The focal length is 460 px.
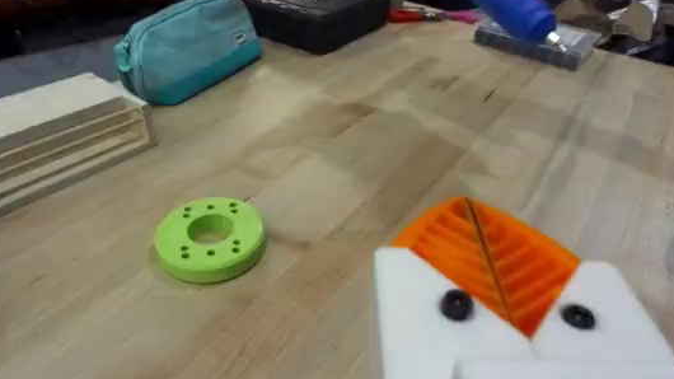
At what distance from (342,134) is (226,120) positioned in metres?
0.144

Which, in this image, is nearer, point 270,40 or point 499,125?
point 499,125

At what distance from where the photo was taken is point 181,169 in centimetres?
48.8

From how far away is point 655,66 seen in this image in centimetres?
79.1

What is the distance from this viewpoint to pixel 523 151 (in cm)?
54.5

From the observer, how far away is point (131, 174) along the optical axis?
477mm

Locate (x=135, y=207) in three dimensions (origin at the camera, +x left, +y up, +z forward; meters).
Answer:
(0.187, -0.017, 0.437)

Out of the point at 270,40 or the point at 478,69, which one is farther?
the point at 270,40

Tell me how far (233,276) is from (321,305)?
7.4 cm

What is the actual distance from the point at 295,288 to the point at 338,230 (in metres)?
0.076

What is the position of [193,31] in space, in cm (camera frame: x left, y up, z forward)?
(18.6, 20.6, 61.4)

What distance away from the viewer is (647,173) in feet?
1.702

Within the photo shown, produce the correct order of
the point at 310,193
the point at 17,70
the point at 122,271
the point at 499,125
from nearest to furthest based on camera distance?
the point at 122,271 < the point at 310,193 < the point at 499,125 < the point at 17,70

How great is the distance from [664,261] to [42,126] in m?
0.589

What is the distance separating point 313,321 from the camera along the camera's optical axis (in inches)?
13.46

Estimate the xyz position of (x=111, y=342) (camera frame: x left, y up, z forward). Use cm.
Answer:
(15.5, -10.5, 32.2)

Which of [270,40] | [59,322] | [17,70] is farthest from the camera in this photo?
[17,70]

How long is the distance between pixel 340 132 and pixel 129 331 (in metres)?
0.323

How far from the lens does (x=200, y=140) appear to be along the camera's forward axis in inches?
21.09

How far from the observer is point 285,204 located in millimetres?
448

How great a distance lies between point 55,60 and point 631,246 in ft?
5.074

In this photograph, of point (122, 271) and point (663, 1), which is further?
point (663, 1)

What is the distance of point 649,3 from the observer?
1.264 meters
